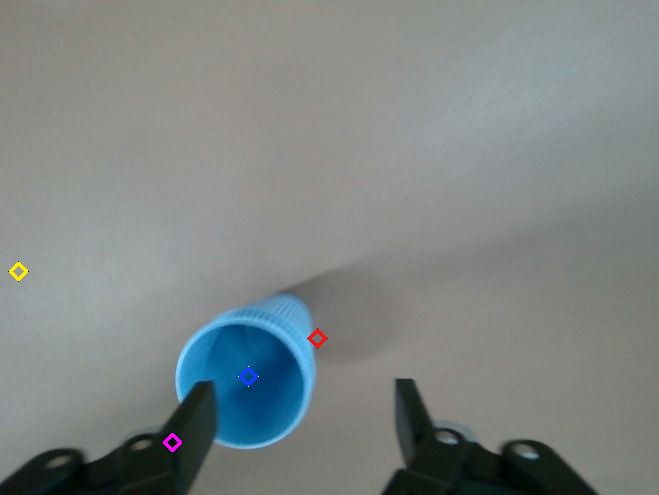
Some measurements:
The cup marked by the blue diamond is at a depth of 317 millimetres.
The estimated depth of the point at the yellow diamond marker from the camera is 378 millimetres.
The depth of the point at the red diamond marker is 366 millimetres.
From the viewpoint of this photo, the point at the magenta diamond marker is 115 millimetres away.
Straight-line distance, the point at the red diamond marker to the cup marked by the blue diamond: 75 millimetres.
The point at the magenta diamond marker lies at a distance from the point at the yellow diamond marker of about 367 millimetres.
